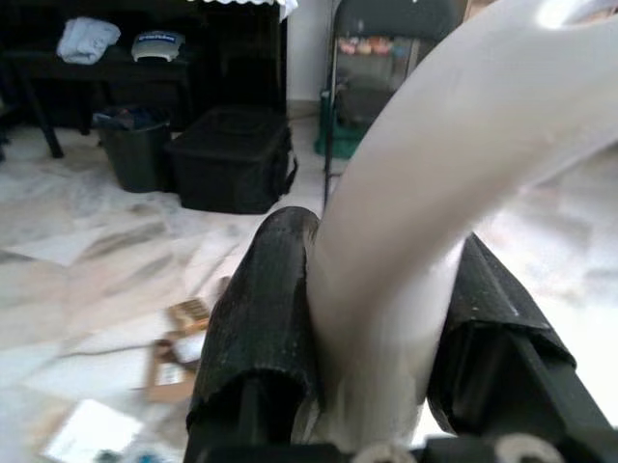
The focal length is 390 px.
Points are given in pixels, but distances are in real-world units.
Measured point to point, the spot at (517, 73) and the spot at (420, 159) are 21 mm apart.
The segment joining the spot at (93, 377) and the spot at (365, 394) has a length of 1002 mm.
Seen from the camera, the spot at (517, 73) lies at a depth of 66 mm.
